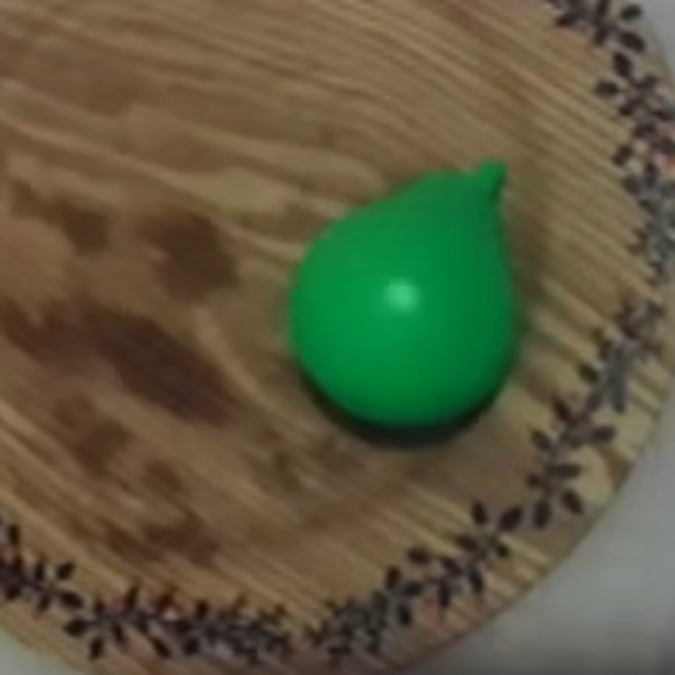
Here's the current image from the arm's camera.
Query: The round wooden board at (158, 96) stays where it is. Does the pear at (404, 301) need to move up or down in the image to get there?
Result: up
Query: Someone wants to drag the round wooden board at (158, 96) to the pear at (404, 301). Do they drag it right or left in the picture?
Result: right
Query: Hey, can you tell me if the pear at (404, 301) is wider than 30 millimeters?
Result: yes
